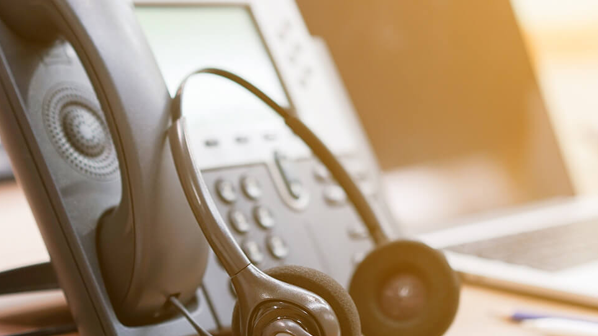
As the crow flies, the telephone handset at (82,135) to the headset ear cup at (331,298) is one hundred fifty-six millimetres.
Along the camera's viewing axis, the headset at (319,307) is four hundred ninety-six millimetres out.
